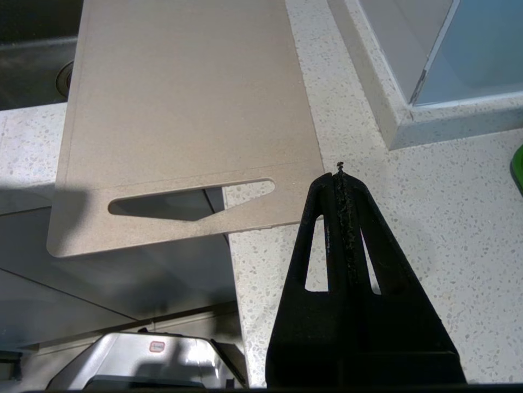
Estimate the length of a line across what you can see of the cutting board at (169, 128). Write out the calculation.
Real size ≈ 25.4 cm
Edge pixels: (65, 128), (313, 128)
Size in the image = 313 - 65 = 248 px
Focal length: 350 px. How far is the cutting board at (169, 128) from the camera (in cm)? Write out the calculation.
Distance from the camera = focal length · real size / size in the image = 350 · 25.4 / 248 = 35.8 cm
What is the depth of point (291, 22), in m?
0.44
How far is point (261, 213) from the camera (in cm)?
32.2
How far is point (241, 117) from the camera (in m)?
0.37
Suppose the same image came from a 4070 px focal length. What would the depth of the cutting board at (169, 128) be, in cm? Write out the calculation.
Distance from the camera = focal length · real size / size in the image = 4070 · 25.4 / 248 = 416.8 cm
